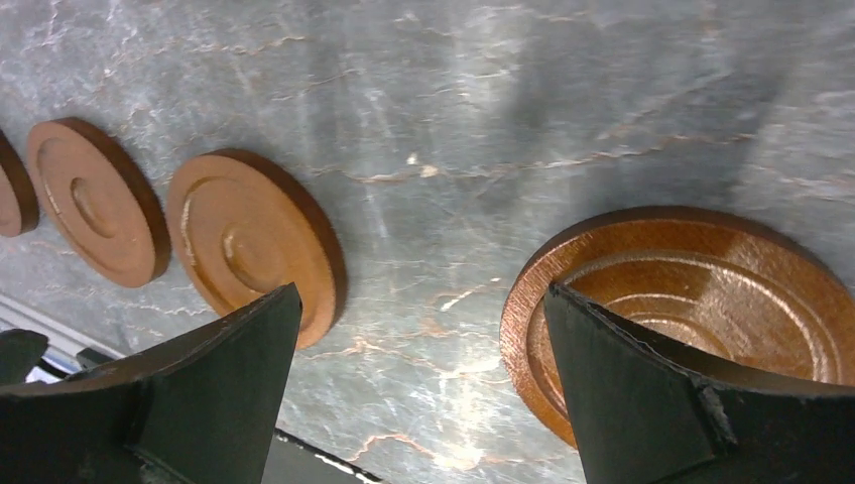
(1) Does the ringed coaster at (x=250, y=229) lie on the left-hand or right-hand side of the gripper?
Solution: Left.
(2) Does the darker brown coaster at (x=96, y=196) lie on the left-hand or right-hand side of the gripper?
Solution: Left.
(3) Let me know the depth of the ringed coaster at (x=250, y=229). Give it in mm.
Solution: Approximately 212 millimetres.
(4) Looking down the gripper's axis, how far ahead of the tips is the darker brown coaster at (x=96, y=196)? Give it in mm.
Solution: Approximately 108 millimetres.
